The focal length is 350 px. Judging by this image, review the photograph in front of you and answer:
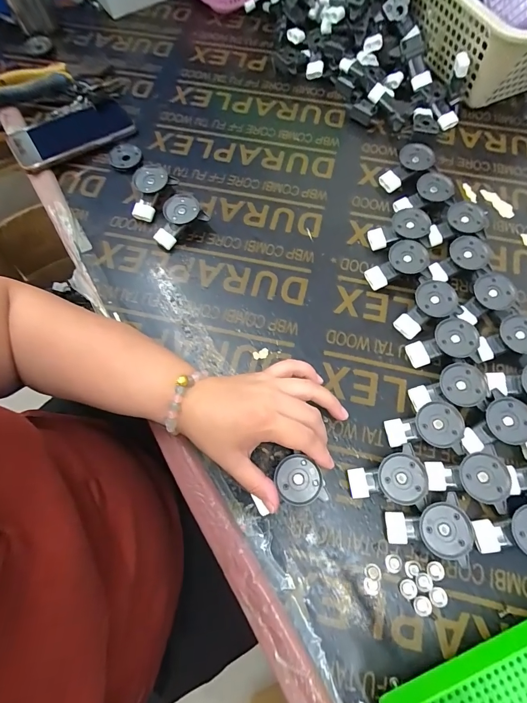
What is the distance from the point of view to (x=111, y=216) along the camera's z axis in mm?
454

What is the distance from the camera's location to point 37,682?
194 millimetres

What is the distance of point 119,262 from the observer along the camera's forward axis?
435 millimetres

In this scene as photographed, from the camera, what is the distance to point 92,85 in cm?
50.9

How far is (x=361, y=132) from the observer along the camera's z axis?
50.7 centimetres

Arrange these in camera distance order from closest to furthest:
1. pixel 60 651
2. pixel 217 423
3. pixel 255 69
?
pixel 60 651
pixel 217 423
pixel 255 69

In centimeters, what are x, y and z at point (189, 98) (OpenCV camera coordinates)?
(-11.0, -37.8, 52.5)

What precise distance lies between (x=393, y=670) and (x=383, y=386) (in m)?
0.241

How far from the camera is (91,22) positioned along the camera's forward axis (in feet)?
2.006

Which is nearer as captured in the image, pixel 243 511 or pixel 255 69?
pixel 243 511

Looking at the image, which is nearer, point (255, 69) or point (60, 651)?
point (60, 651)

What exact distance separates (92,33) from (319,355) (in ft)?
2.142

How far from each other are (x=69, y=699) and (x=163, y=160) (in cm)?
54.9

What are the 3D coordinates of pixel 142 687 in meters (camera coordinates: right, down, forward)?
(-0.114, 0.315, 0.331)

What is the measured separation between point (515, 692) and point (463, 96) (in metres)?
0.669

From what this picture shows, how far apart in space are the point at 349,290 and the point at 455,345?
0.128 m

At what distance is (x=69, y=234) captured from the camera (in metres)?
0.445

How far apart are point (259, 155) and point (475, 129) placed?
1.029 feet

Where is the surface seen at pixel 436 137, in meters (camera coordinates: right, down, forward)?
(0.234, -0.289, 0.474)

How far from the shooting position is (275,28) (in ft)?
1.836

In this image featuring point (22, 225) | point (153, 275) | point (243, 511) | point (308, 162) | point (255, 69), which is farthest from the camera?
point (22, 225)

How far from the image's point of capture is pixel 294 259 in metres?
0.430

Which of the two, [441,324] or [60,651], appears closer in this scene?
[60,651]
